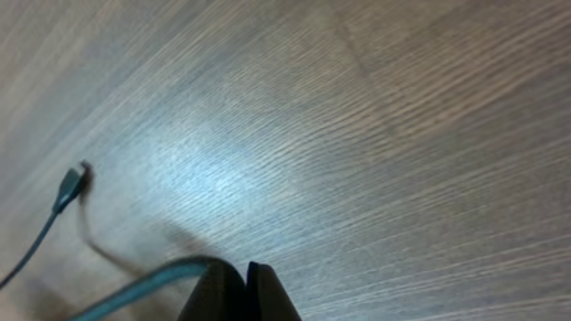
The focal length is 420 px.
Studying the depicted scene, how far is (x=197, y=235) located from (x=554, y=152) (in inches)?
9.24

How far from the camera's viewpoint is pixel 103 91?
34.4 centimetres

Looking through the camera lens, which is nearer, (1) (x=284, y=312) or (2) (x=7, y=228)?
(1) (x=284, y=312)

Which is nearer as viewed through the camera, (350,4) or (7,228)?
(350,4)

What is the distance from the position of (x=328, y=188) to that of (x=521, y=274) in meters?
0.109

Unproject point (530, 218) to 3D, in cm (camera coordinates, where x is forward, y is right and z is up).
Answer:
(22.2, 12.2, -2.8)

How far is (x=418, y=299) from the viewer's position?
255mm

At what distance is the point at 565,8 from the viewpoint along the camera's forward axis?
19.9cm

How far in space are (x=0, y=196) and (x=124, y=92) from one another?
247 mm

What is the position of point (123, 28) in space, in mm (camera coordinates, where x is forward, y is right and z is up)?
(322, -133, 108)

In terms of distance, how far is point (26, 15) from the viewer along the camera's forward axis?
14.79 inches

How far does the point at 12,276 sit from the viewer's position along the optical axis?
1.520 ft

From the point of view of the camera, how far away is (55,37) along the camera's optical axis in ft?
1.185

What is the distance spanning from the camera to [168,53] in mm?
306

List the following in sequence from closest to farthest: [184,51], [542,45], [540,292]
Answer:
[542,45] < [540,292] < [184,51]

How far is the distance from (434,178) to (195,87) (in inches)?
6.78

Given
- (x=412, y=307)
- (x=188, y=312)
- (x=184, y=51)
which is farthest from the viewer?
(x=184, y=51)

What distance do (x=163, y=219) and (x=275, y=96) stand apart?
0.478 ft

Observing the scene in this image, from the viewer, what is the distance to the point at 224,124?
11.57 inches

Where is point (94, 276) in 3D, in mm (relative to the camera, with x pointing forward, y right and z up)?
(391, -185, -113)

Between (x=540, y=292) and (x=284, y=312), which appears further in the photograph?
(x=540, y=292)

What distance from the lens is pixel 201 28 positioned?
28.8 centimetres

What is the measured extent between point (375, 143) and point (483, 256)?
0.266ft
